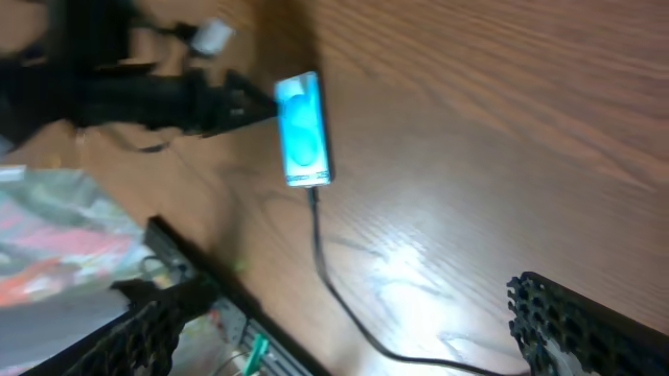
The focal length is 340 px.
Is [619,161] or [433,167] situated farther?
[433,167]

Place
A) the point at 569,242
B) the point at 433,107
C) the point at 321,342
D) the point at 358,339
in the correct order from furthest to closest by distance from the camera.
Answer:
the point at 321,342 > the point at 358,339 > the point at 433,107 > the point at 569,242

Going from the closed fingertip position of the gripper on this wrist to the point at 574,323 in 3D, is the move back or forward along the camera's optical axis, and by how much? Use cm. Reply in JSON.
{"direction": "back", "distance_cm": 2.7}

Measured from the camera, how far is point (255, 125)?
499 millimetres

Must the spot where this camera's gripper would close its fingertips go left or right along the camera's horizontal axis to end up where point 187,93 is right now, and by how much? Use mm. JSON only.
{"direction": "left", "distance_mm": 150}

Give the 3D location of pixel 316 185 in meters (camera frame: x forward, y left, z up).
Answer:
(0.449, 0.020, 0.001)

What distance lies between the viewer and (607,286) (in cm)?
29.0

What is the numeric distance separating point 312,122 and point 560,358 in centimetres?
38.7

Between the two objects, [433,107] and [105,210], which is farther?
[105,210]

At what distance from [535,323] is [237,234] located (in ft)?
1.674

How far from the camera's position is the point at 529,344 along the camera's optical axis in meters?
0.079

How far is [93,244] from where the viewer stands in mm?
1006

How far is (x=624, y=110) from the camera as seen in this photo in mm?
273

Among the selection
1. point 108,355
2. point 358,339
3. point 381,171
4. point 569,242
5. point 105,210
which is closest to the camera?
point 108,355

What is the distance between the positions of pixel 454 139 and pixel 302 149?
7.44 inches

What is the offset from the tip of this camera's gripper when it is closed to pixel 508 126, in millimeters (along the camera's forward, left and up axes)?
(225, -168, 91)

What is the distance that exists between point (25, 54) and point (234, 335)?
430mm

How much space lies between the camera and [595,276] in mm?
294

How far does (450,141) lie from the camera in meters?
0.351

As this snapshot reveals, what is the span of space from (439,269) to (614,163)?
185mm

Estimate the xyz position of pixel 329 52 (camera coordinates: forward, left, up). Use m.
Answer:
(0.418, 0.002, 0.165)

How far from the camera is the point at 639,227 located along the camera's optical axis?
0.903 ft

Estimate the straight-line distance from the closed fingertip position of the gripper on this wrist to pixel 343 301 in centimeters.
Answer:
36.9

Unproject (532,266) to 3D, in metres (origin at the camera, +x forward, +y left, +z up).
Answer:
(0.321, -0.191, -0.077)

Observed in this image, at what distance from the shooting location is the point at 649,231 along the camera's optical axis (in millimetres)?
272

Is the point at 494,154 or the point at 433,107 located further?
the point at 433,107

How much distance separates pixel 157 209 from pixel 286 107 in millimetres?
391
